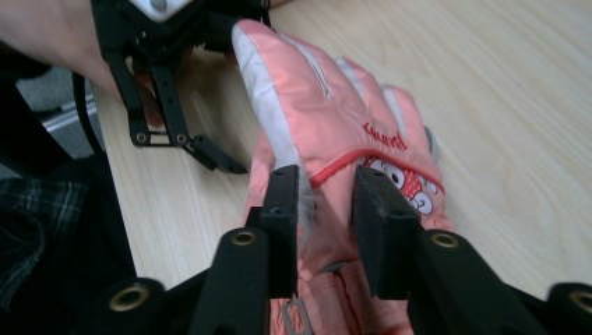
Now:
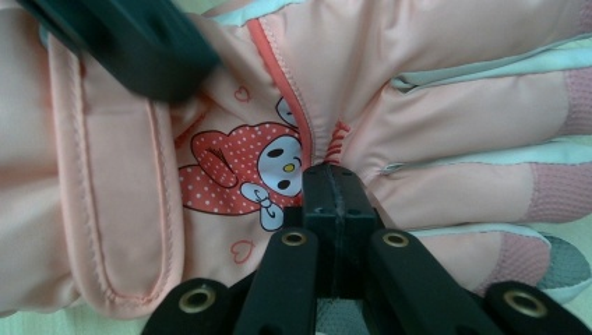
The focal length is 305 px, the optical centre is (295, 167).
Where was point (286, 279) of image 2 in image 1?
on the gripper
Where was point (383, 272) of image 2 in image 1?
on the gripper
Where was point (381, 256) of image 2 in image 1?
on the gripper
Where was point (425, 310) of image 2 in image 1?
on the gripper
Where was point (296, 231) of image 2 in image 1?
on the gripper
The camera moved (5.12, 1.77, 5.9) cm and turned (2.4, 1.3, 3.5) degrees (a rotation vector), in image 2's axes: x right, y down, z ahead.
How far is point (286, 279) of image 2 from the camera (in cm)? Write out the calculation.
Same point in image 1: it moves with the camera, so can't triangulate
Depth by eye ≈ 5.8 cm
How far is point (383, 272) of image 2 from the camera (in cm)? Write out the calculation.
Same point in image 1: it moves with the camera, so can't triangulate
Depth by eye ≈ 6.2 cm
